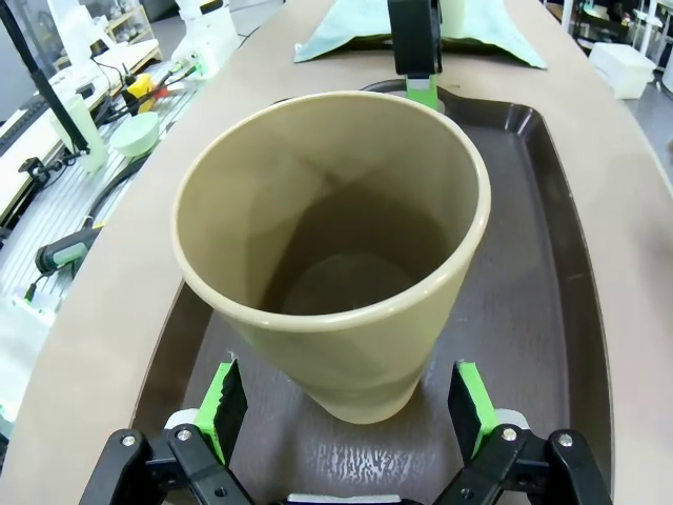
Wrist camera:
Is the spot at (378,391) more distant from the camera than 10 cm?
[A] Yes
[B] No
[A]
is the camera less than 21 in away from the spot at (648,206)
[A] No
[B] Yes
[B]
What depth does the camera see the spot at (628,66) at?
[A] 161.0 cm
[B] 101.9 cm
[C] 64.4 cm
[A]
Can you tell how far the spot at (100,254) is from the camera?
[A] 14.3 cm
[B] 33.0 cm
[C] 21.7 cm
[B]
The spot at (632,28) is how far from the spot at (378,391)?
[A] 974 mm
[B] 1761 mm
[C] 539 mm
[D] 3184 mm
[D]
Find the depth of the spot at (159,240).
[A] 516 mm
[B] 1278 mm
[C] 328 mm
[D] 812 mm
[C]
